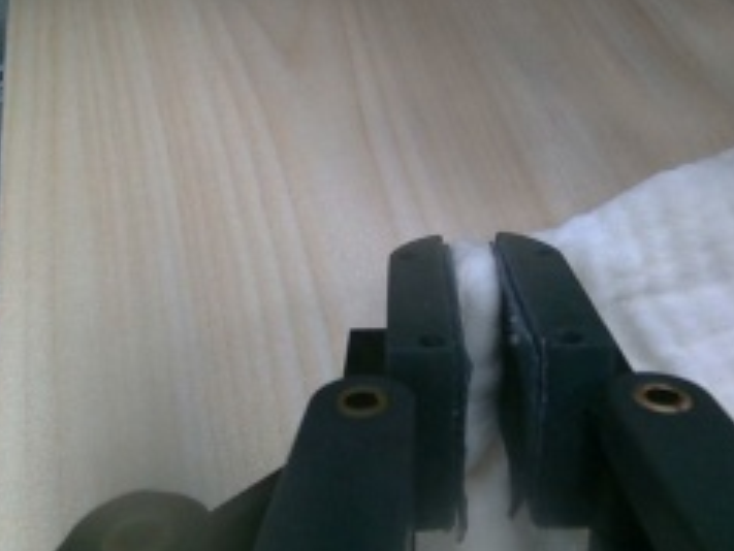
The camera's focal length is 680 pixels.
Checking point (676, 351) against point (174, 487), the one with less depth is point (676, 351).
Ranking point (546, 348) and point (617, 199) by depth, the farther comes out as point (617, 199).
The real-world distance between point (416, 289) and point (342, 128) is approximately 0.068 m.
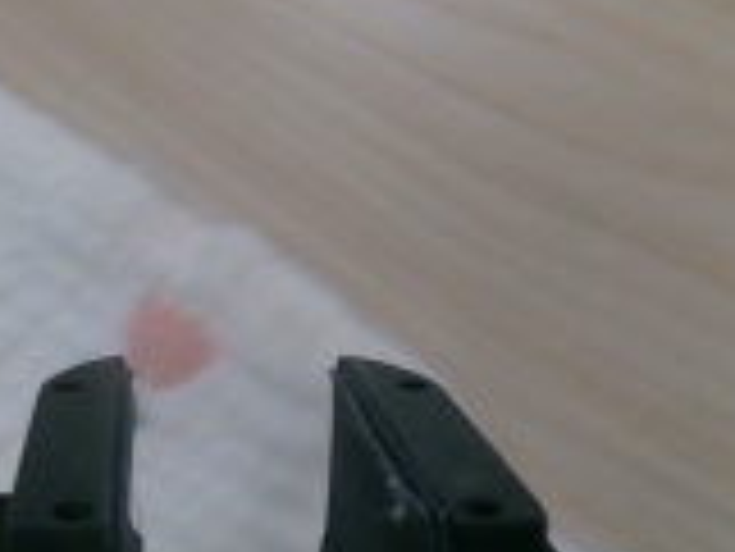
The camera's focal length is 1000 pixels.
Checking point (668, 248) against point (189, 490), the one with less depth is point (189, 490).
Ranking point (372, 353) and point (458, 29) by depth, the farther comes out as point (458, 29).
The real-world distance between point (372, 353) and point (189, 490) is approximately 0.037 m.
